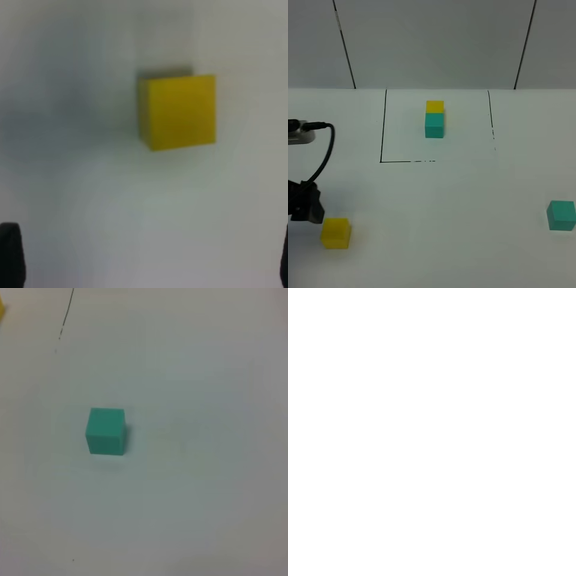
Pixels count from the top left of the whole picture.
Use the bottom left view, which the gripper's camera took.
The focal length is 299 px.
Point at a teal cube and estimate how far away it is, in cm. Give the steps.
Position in the image: (106, 430)
Edges: (106, 408), (106, 454)
Span in pixels = 454 - 408 = 46 px
Physical span ≈ 5.8 cm
Depth = focal length × physical span / span in pixels = 299 × 5.8 / 46 = 37.7 cm
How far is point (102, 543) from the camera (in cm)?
31.8
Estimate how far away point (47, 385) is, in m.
0.462
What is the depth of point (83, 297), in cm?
60.6
